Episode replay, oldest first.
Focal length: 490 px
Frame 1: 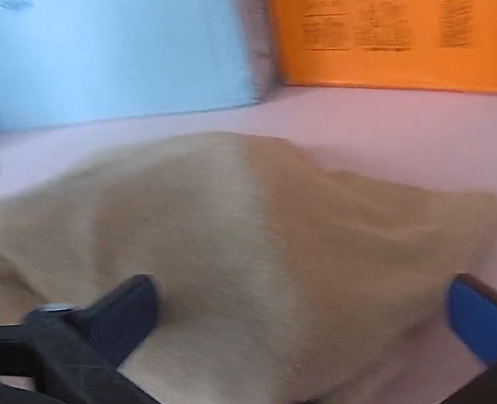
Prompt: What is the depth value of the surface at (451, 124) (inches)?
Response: roughly 11.9 inches

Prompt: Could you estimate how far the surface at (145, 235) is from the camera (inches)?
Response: roughly 6.3 inches

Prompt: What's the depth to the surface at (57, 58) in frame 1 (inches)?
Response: roughly 17.0 inches

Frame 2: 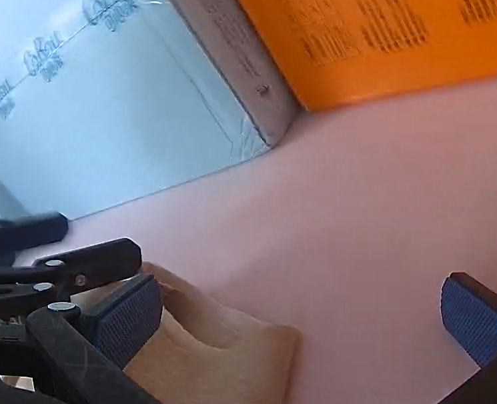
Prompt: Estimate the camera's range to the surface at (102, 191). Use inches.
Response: roughly 16.6 inches

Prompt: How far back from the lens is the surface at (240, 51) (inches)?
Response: roughly 12.3 inches

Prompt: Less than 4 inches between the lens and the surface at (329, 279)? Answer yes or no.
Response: no

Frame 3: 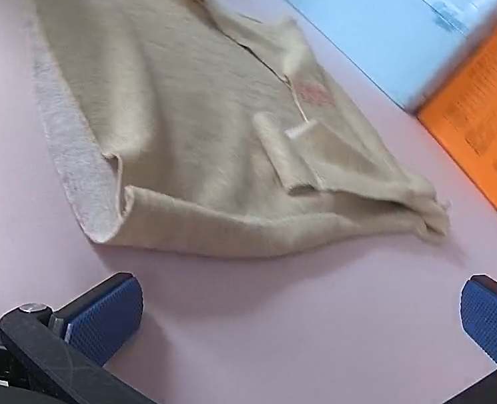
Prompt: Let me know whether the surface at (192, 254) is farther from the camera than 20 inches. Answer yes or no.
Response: no

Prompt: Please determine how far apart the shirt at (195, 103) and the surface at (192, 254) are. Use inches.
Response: roughly 5.0 inches

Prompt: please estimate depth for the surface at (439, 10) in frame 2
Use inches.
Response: roughly 9.2 inches

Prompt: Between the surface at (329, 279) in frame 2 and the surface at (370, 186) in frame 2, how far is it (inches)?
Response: roughly 2.3 inches

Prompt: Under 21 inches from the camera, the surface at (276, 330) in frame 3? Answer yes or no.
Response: yes

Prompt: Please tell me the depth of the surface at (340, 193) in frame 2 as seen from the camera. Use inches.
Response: roughly 9.7 inches

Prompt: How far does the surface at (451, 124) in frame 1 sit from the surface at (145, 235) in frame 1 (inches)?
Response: roughly 8.9 inches

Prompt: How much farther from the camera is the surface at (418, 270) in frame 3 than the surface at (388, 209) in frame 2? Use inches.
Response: 5.5 inches

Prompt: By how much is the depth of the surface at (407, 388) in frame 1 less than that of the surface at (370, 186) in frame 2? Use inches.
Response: 3.7 inches

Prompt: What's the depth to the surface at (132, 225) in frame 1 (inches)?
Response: roughly 6.4 inches

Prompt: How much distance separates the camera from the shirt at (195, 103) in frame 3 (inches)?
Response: roughly 12.4 inches

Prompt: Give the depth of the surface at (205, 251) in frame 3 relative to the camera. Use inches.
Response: roughly 8.8 inches

